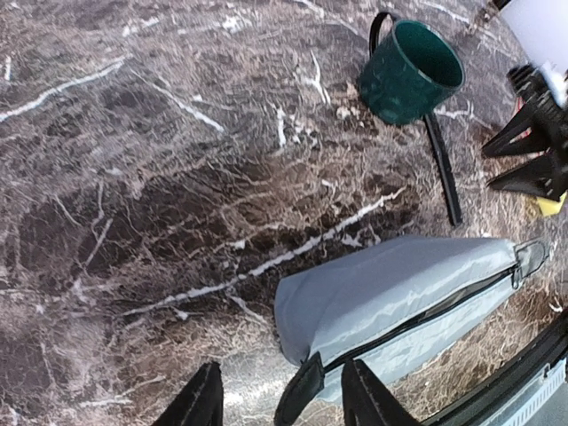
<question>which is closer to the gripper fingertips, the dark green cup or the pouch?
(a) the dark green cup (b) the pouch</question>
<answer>b</answer>
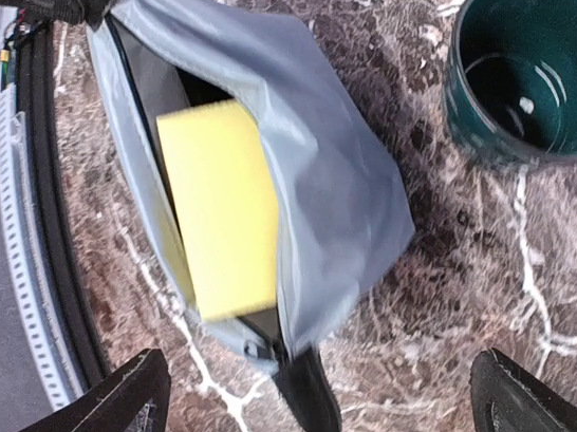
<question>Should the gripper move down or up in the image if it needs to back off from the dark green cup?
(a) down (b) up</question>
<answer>a</answer>
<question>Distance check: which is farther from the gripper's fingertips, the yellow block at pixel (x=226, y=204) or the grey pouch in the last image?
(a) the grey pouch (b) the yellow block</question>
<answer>a</answer>
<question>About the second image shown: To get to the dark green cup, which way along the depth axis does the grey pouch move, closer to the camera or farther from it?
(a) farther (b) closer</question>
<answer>a</answer>
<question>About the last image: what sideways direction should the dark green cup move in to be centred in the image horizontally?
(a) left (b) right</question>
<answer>a</answer>
